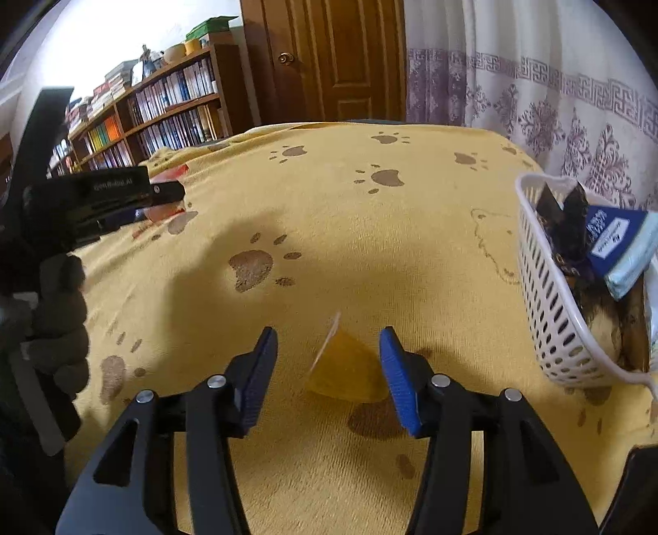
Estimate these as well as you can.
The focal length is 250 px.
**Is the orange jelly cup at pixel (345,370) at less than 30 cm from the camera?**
Yep.

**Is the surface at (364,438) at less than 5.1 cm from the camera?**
Nope.

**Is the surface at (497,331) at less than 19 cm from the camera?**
Yep.

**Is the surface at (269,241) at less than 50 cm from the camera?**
Yep.

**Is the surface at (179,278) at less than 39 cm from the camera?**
Yep.

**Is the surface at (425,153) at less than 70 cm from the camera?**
Yep.

